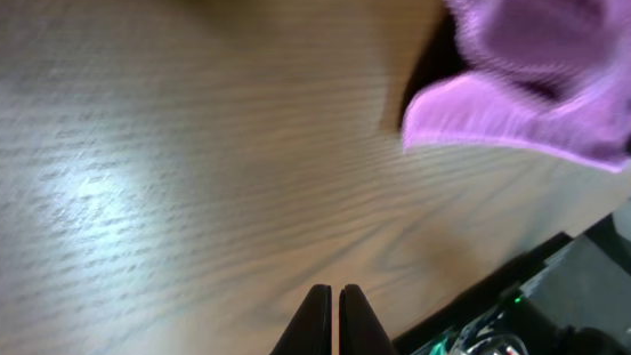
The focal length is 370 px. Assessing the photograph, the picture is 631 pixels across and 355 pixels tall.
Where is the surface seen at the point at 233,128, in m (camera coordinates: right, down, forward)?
(-0.031, -0.018, 0.140)

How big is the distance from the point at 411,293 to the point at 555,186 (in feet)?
0.758

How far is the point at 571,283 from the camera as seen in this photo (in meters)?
2.944

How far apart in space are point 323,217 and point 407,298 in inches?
7.56

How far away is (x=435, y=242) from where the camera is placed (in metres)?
0.311

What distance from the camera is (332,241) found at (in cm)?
22.1

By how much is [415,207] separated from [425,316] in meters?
0.214

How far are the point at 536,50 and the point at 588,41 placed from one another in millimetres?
57

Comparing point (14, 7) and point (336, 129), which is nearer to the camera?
point (14, 7)

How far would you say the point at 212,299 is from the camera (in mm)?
189

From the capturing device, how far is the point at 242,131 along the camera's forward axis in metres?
0.143

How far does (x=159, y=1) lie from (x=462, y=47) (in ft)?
0.484

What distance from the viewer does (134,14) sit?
103mm

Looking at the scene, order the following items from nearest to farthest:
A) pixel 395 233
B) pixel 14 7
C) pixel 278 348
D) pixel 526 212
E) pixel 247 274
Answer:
pixel 278 348
pixel 14 7
pixel 247 274
pixel 395 233
pixel 526 212

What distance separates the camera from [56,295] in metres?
0.139

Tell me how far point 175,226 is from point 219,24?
0.264 feet

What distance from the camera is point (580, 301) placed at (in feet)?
9.498

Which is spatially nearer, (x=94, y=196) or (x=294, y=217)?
(x=94, y=196)

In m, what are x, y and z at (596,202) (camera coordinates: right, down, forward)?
(0.490, 0.044, 0.619)

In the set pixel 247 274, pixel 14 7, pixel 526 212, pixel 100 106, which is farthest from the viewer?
pixel 526 212

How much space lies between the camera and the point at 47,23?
94 millimetres

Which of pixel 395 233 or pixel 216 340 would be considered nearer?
pixel 216 340

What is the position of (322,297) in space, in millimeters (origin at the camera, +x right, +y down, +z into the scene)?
(2, 27, 85)
